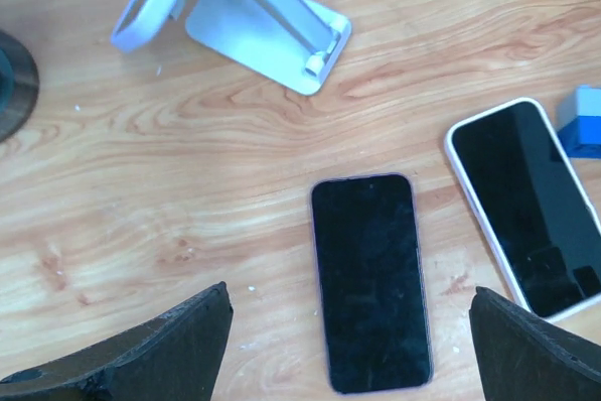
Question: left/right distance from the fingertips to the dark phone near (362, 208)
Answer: right 0.7 cm

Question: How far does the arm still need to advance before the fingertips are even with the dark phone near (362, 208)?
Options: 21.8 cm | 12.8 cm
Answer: 12.8 cm

